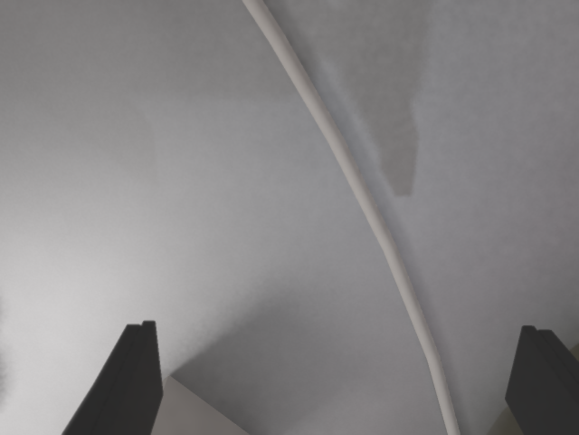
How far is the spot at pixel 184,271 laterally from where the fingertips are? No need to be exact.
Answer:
left: 4 cm
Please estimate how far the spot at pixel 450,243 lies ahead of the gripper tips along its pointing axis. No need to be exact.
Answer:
6 cm
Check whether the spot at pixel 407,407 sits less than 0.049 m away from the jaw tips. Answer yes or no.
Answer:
no
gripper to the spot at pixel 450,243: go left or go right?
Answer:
right
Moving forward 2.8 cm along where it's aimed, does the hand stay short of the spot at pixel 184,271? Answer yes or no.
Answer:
yes
